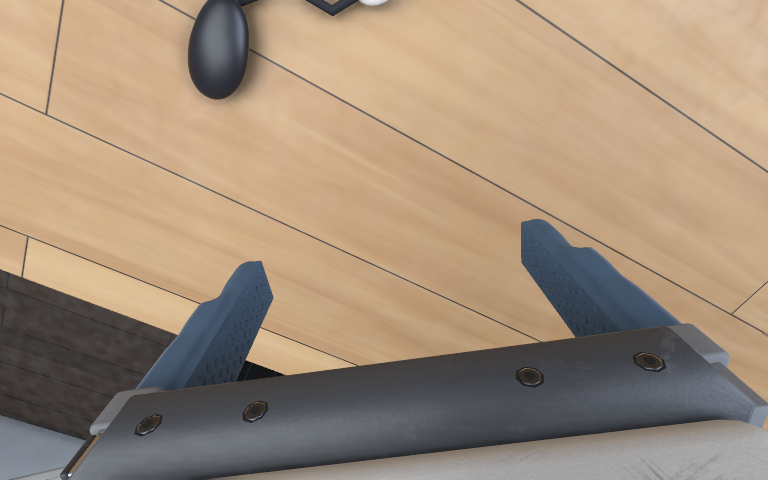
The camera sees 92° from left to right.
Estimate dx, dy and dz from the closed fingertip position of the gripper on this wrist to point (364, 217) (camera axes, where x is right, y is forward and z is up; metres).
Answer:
(-0.024, 0.231, 0.033)

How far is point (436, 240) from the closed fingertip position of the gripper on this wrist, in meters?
0.249

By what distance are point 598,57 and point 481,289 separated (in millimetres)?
254

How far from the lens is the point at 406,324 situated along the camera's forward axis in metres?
0.454

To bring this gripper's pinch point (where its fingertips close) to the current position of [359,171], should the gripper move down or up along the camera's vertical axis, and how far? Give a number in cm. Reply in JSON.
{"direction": "up", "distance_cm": 7.7}

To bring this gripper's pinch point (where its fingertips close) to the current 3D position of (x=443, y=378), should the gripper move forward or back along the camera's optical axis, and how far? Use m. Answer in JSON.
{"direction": "back", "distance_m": 0.094}

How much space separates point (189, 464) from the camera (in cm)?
6.2

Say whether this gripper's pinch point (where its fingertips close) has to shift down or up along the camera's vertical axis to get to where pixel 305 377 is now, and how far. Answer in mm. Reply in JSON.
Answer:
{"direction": "down", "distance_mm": 18}

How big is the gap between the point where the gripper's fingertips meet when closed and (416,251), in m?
0.251

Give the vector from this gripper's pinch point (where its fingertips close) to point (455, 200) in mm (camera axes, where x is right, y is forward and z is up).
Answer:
(70, 224, 50)

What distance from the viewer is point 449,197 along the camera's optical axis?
0.386 m

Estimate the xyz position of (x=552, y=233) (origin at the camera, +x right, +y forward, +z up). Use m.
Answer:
(0.063, 0.141, 0.002)

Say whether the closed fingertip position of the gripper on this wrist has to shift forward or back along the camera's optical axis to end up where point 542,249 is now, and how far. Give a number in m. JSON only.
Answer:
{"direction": "back", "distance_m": 0.027}

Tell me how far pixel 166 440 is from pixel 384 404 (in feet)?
0.129

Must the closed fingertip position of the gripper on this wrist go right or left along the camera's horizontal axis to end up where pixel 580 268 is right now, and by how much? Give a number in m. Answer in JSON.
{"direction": "right", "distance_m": 0.058}

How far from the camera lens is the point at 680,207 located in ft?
1.293

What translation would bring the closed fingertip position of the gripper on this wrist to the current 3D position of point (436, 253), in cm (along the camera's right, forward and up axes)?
(5.4, 25.0, -0.6)

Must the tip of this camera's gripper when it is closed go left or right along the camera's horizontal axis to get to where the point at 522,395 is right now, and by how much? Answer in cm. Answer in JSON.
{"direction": "right", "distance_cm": 2.0}

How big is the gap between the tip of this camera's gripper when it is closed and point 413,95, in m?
0.231

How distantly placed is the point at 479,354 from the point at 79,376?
1.898 meters
